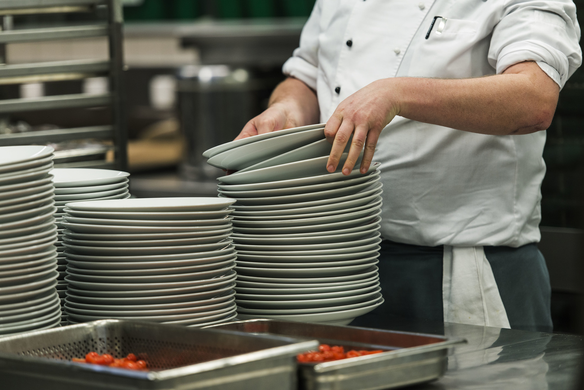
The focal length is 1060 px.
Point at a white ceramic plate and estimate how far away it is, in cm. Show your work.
Pixel: (139, 229)
Edge pixels: (62, 226), (229, 224)
Span in pixels = √((229 - 62)² + (226 - 224)²) = 167 px
Physical span ≈ 27.0 cm
Depth = focal length · physical span / span in pixels = 1060 · 27.0 / 167 = 171.4 cm
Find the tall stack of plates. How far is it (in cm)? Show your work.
Pixel: (300, 228)
Edge pixels: (265, 135), (337, 322)
Span in pixels = √((337 - 265)² + (322 - 135)²) = 200 px
Physical span ≈ 35.2 cm
Depth = focal length · physical span / span in pixels = 1060 · 35.2 / 200 = 186.6 cm
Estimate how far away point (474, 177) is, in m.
2.251
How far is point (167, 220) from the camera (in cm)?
172.4
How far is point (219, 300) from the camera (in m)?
1.767
